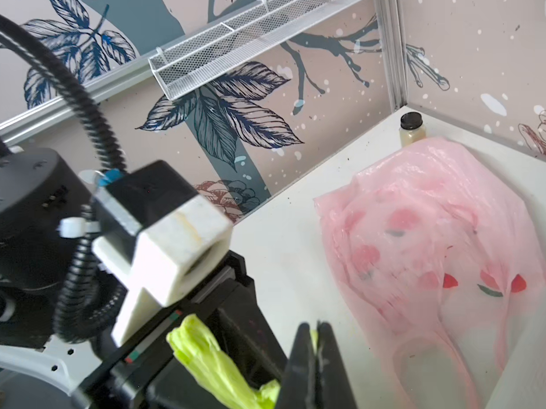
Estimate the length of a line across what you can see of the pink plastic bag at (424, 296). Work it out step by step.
Actual span ≈ 28.4 cm
Opposite edges: (362, 328), (537, 239)
Span in pixels = √((537 - 362)² + (328 - 239)²) = 196 px
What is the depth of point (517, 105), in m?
0.608
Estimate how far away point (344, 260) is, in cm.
53.7
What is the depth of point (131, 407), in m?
0.136
